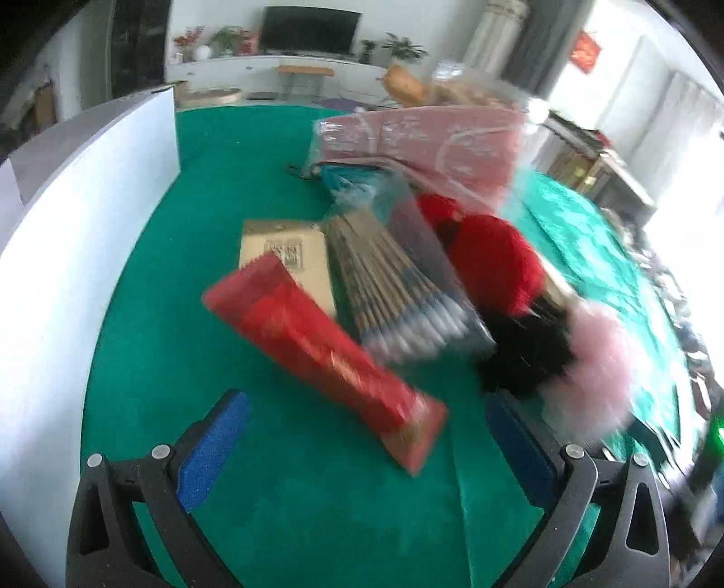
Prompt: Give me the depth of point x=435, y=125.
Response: 18.5 cm

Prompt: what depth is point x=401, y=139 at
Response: 20.4 cm

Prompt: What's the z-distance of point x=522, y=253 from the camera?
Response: 14.0 cm

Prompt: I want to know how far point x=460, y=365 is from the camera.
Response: 17.6 cm

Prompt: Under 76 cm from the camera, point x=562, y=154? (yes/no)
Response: No

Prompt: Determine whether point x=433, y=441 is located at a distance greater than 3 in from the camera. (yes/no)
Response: Yes

